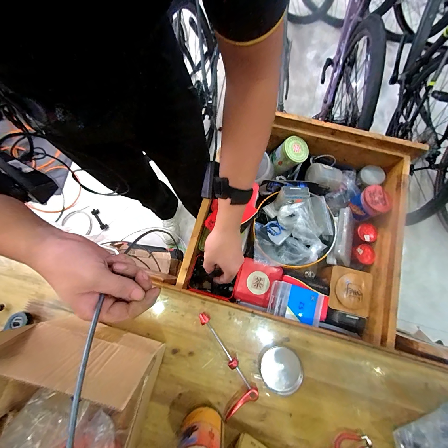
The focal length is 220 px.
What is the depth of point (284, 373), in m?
0.36
